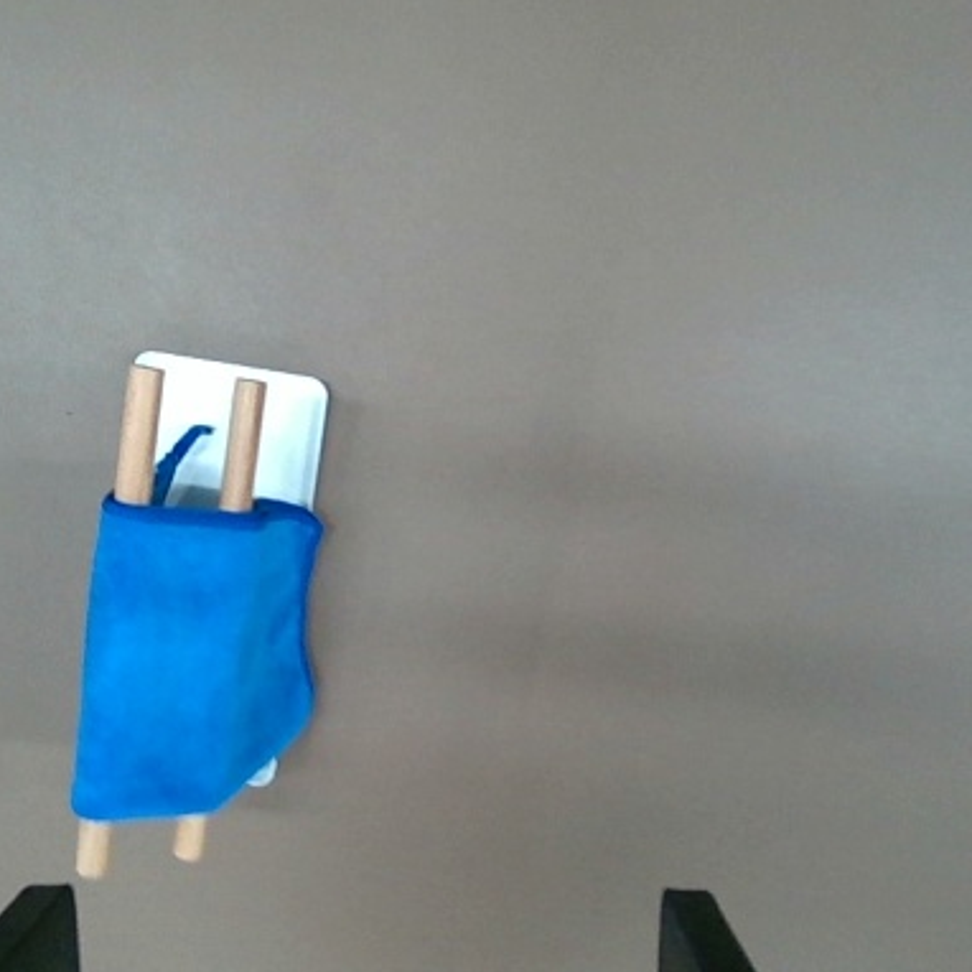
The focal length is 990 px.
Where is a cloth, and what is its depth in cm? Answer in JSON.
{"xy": [199, 685], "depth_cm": 46.6}
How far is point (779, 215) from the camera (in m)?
0.55
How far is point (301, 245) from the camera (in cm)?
53.9
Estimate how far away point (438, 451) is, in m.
0.56
